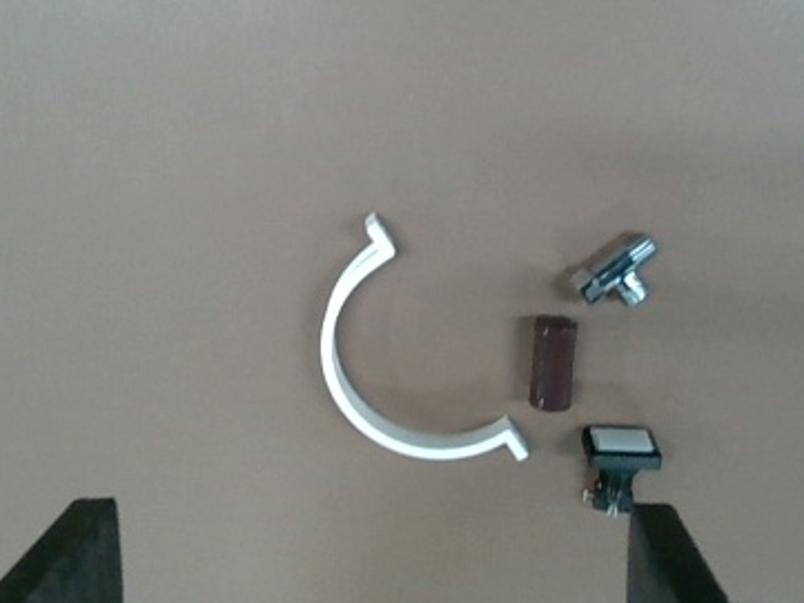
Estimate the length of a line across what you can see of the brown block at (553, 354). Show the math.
Actual size ≈ 6.6 cm
Edge pixels: (549, 410), (556, 317)
Size in the image = √((556 − 549)² + (410 − 317)²) = 93 px
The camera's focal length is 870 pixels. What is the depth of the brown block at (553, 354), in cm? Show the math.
Depth = focal length × actual size ÷ size in the image = 870 × 6.6 ÷ 93 = 61.7 cm
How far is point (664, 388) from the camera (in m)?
0.617
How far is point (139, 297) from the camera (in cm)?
59.2
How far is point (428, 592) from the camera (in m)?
0.649
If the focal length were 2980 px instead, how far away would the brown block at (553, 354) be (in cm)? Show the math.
Depth = focal length × actual size ÷ size in the image = 2980 × 6.6 ÷ 93 = 211.5 cm
